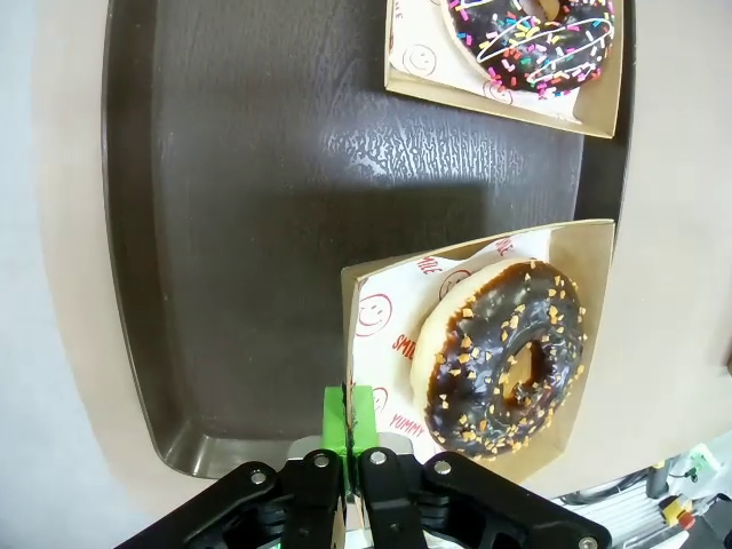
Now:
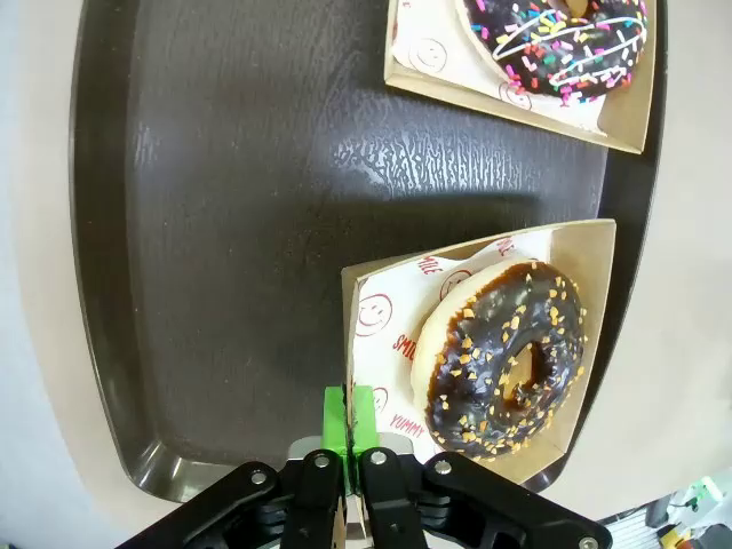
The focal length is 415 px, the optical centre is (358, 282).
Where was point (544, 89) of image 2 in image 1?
[523, 86]
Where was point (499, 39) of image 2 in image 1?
[481, 45]
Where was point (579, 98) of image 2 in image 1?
[554, 92]
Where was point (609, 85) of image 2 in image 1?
[580, 79]
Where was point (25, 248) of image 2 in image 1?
[54, 248]
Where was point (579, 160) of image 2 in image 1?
[557, 146]
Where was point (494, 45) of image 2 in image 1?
[477, 50]
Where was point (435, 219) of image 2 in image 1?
[431, 203]
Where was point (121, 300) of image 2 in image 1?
[151, 290]
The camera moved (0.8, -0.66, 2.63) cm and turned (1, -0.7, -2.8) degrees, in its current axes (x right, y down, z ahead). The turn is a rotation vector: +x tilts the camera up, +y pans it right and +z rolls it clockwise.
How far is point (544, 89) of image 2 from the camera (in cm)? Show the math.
Match in image 1: (523, 86)
Lens distortion: too large to triangulate
Estimated depth ≈ 15.1 cm
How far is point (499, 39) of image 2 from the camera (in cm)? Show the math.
Match in image 1: (481, 45)
Lens distortion: too large to triangulate
Estimated depth ≈ 13.9 cm
